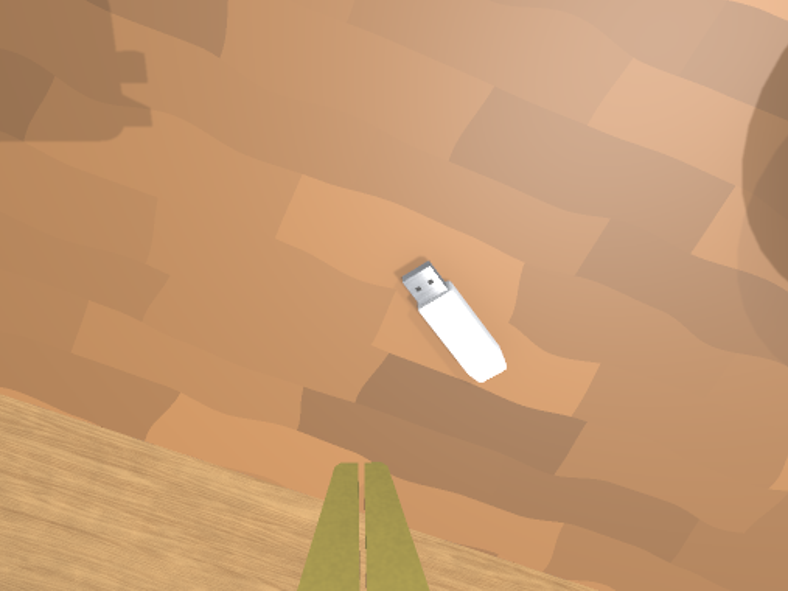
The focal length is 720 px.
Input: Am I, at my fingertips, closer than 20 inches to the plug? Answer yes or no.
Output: yes
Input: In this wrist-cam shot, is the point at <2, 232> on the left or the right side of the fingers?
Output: left
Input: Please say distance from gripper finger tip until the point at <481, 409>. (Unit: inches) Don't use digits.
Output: seven inches
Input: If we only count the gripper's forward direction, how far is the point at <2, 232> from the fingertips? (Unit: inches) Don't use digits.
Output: six inches
